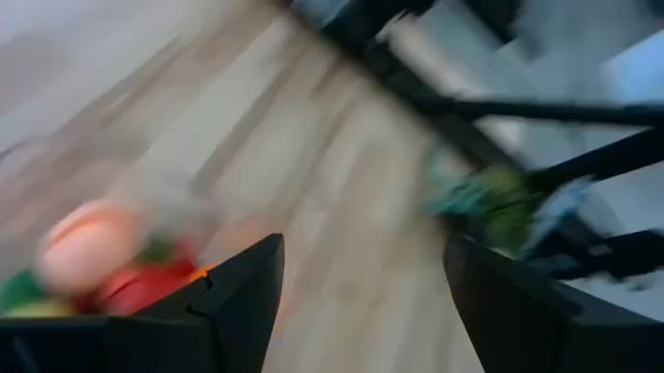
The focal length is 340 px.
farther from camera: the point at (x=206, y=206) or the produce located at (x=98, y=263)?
point at (x=206, y=206)

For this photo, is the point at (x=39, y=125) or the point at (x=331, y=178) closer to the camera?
point at (x=39, y=125)

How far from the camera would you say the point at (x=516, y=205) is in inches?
14

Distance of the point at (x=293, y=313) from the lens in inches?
12

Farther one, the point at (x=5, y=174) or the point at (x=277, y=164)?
point at (x=277, y=164)

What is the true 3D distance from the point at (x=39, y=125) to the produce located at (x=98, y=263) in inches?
5

